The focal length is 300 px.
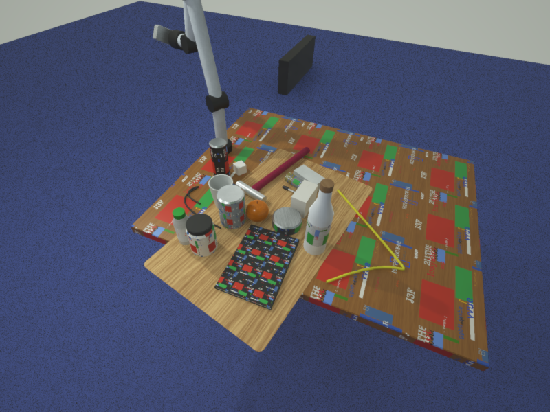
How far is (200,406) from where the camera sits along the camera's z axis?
3.853 feet

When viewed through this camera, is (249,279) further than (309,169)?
No

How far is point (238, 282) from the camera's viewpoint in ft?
2.372

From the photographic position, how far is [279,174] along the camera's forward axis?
1003 mm

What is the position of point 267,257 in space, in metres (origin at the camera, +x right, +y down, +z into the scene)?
(-0.019, 0.135, 0.775)

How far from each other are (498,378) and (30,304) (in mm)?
2154

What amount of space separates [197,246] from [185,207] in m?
0.201

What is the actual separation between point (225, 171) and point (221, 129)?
16.0 centimetres

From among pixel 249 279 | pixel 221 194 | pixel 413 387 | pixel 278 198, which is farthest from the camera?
pixel 413 387

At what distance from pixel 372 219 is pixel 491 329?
1.059 metres

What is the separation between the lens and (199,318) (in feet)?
4.647

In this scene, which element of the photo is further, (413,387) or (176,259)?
(413,387)

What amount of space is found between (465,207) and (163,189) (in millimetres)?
1741

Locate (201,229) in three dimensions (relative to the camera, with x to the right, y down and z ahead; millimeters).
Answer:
(-177, 57, 716)

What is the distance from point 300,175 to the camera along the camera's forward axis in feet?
3.193

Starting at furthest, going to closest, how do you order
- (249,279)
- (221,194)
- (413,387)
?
(413,387) → (221,194) → (249,279)

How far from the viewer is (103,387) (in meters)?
1.210

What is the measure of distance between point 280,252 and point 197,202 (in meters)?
0.310

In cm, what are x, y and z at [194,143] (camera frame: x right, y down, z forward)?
(-64.9, -50.0, 240.0)

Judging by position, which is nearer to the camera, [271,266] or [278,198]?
[271,266]

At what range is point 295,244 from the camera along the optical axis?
80.6 centimetres

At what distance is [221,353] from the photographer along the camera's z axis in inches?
51.71

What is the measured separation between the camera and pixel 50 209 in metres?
1.871
